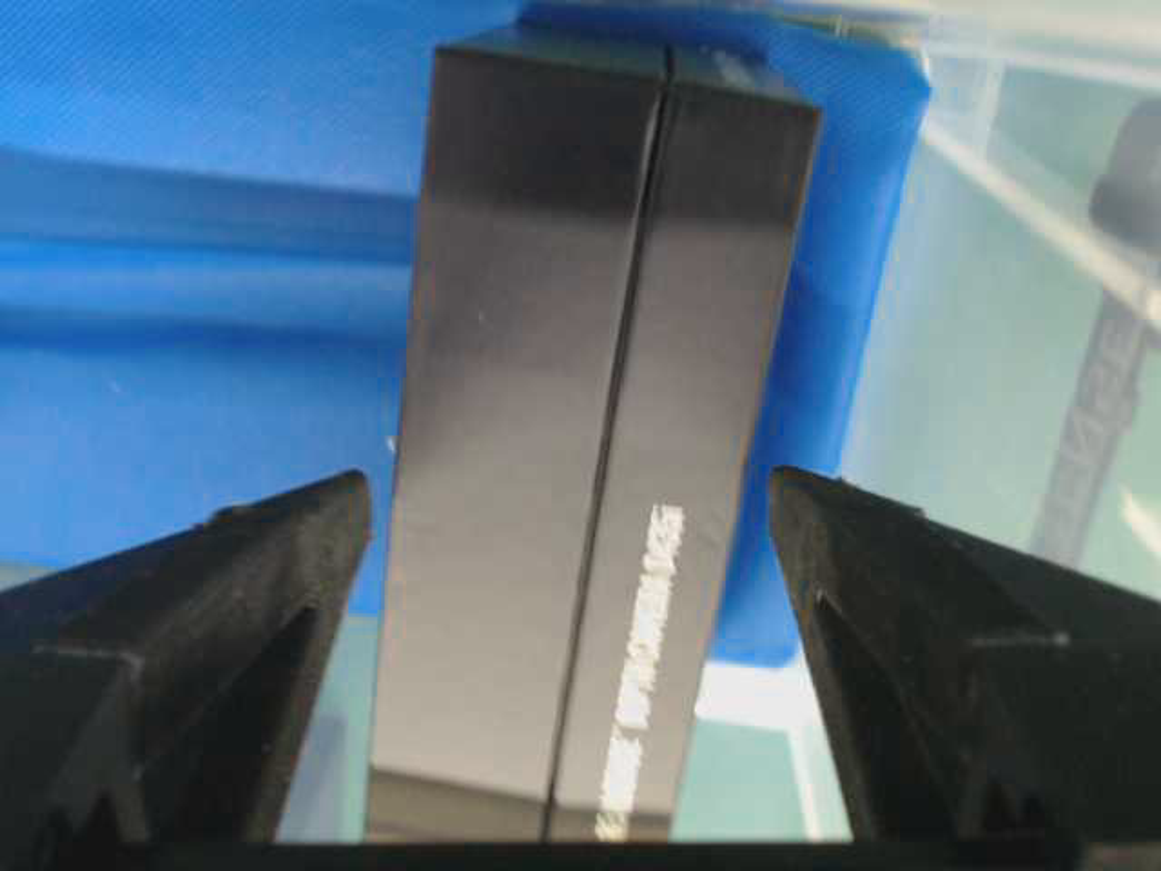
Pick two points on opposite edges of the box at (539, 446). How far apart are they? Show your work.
Actual size: about 5.1 cm
Edge pixels: (401, 432), (744, 467)
Size in pixels = sqrt((744 - 401)^2 + (467 - 432)^2) = 345 px
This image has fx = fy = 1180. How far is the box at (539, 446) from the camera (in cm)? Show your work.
Depth = focal length * actual size / size in pixels = 1180 * 5.1 / 345 = 17.4 cm
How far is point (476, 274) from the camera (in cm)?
16.5
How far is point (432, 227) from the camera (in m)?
0.164
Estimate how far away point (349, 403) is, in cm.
26.2
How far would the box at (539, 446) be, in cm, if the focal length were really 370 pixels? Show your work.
Depth = focal length * actual size / size in pixels = 370 * 5.1 / 345 = 5.5 cm
